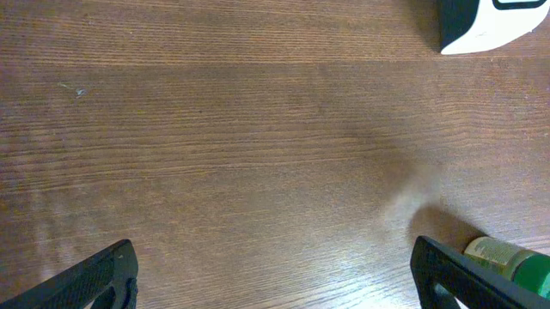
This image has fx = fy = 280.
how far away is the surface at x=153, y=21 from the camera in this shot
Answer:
The surface at x=153, y=21 sits about 25.8 centimetres away.
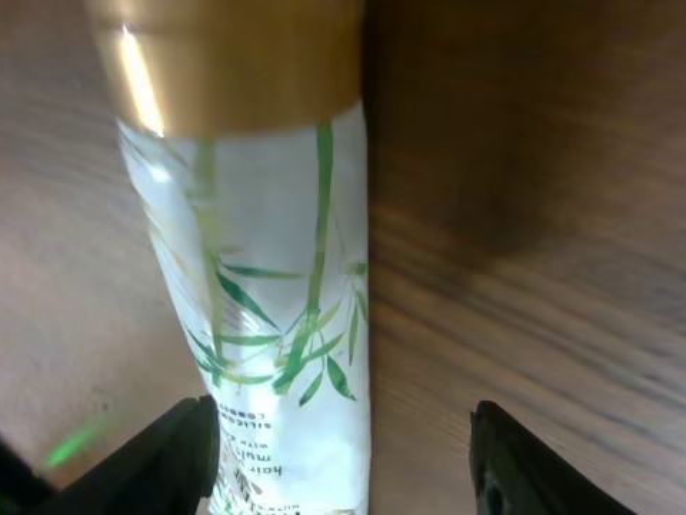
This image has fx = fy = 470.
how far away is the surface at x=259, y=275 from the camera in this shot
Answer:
The surface at x=259, y=275 sits about 8.9 centimetres away.
